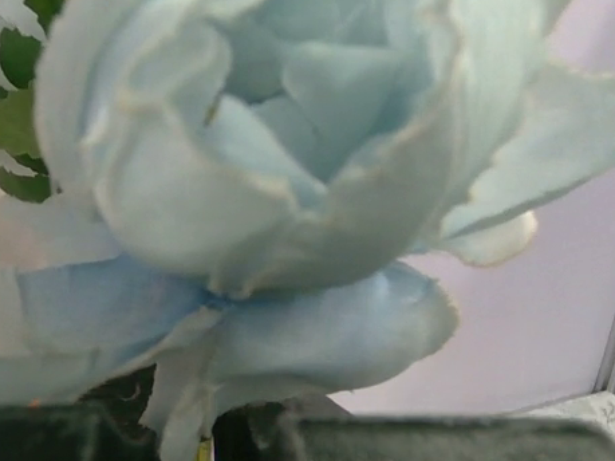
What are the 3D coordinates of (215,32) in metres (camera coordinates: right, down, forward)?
(-0.010, -0.021, 0.060)

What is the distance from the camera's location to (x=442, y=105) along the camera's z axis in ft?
0.208

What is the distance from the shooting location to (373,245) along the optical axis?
0.068 m

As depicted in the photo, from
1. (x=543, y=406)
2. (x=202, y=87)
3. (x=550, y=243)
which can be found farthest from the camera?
(x=543, y=406)

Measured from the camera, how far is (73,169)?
62 millimetres

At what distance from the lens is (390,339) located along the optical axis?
0.074 m

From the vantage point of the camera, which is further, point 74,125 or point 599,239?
point 599,239

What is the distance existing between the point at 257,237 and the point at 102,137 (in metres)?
0.020

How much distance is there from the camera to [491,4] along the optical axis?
2.67 inches

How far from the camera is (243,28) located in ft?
0.204

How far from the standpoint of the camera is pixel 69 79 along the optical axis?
0.061 meters

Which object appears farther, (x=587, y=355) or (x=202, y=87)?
(x=587, y=355)

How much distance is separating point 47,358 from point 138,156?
1.04 inches

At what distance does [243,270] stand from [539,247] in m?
0.864

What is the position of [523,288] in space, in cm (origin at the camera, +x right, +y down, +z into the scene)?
(30.2, 8.4, 87.7)

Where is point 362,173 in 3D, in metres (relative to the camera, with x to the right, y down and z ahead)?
(0.006, -0.006, 0.064)

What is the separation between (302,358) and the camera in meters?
0.072

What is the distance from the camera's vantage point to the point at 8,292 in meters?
0.066

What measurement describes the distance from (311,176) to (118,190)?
0.021 m

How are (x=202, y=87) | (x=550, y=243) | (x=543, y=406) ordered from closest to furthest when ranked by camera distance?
(x=202, y=87) < (x=550, y=243) < (x=543, y=406)

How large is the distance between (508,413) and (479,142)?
97.5 centimetres

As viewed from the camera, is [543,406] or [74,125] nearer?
[74,125]
